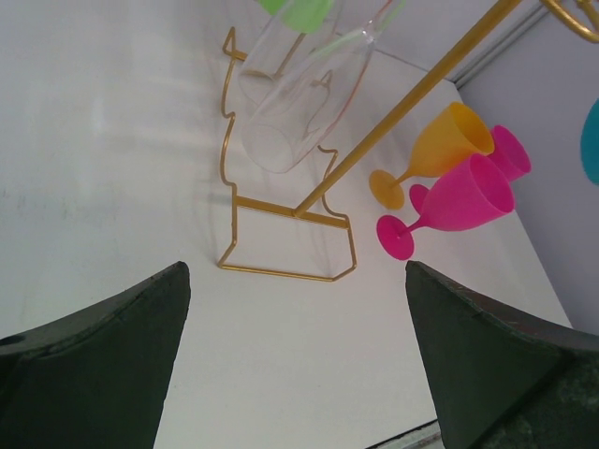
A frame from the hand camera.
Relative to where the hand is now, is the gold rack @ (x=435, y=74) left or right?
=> Right.
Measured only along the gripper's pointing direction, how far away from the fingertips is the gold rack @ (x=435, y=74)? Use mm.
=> 155 millimetres.
